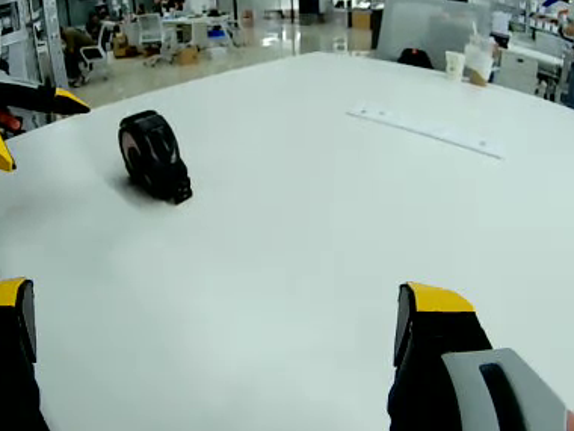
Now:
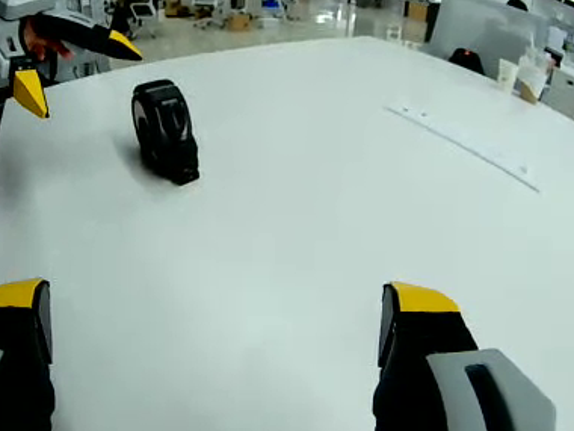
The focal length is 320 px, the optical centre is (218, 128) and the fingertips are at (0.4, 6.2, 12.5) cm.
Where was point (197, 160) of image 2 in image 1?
[188, 179]
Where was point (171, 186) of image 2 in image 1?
[167, 207]
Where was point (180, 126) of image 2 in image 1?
[170, 149]
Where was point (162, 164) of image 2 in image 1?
[156, 187]
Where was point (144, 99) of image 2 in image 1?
[133, 129]
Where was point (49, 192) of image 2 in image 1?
[47, 228]
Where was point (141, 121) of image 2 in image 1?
[131, 150]
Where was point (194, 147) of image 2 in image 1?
[183, 168]
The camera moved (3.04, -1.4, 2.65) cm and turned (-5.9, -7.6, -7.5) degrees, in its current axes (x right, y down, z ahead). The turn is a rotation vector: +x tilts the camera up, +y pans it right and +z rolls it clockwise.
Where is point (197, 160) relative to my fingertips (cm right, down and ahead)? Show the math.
Same point in image 1: (188, 179)
Lens distortion: small
With the camera's turn undone = (188, 179) rotated by (5.9, 7.6, 7.5) degrees = (226, 144)
Shift in x = 226 − 197 = 29 px
Pixels from centre = 226 − 218 = 8 px
Depth = (focal length × move right − pixels from centre × move ahead) ÷ shift = (320 × 3.04 − 8 × 2.65) ÷ 29 = (972.8 − 21.2) ÷ 29 = 951.6 ÷ 29 = 32.8 cm
Right of the camera = (x − centre x) × depth ÷ focal length = (197 − 218) × 32.8 ÷ 320 = -2.2 cm
Down from the camera = (y − centre y) × depth ÷ focal length = (160 − 128) × 32.8 ÷ 320 = 3.3 cm
Offset = (right, down, depth) − fingertips = (-2.2, 3.3, 32.8) − (0.4, 6.2, 12.5) = (-2.6, -2.9, 20.3) cm
If I closed now, would that point be between the fingertips? no
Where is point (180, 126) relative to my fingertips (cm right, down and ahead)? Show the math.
Same point in image 1: (170, 149)
Lens distortion: small
With the camera's turn undone = (170, 149) rotated by (5.9, 7.6, 7.5) degrees = (213, 112)
Shift in x = 213 − 180 = 33 px
Pixels from centre = 213 − 218 = -5 px
Depth = (focal length × move right − pixels from centre × move ahead) ÷ shift = (320 × 3.04 − (-5) × 2.65) ÷ 33 = (972.8 − (-13.25)) ÷ 33 = 986.05 ÷ 33 = 29.9 cm
Right of the camera = (x − centre x) × depth ÷ focal length = (180 − 218) × 29.9 ÷ 320 = -3.6 cm
Down from the camera = (y − centre y) × depth ÷ focal length = (126 − 128) × 29.9 ÷ 320 = -0.2 cm
Offset = (right, down, depth) − fingertips = (-3.6, -0.2, 29.9) − (0.4, 6.2, 12.5) = (-4.0, -6.4, 17.4) cm
If I closed now, would that point be between the fingertips? no
